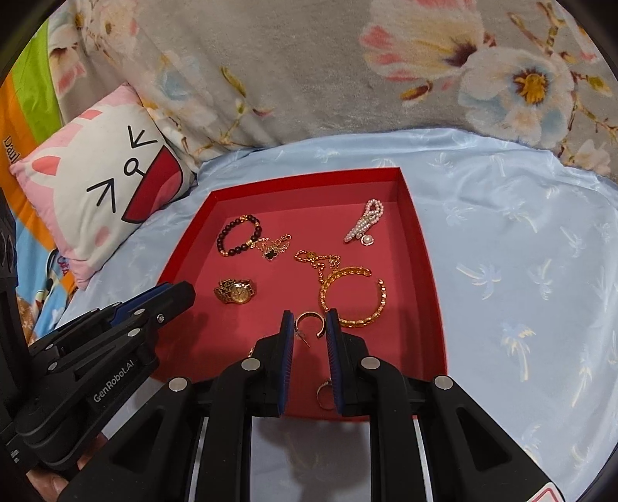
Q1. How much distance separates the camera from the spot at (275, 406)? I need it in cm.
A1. 6.4 centimetres

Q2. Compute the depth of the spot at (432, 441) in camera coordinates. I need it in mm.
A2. 51 millimetres

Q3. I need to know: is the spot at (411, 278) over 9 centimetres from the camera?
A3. yep

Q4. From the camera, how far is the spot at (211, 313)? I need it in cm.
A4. 22.4 centimetres

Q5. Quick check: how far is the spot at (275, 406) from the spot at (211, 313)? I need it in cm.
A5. 18.4 centimetres

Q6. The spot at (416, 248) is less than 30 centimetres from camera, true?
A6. yep

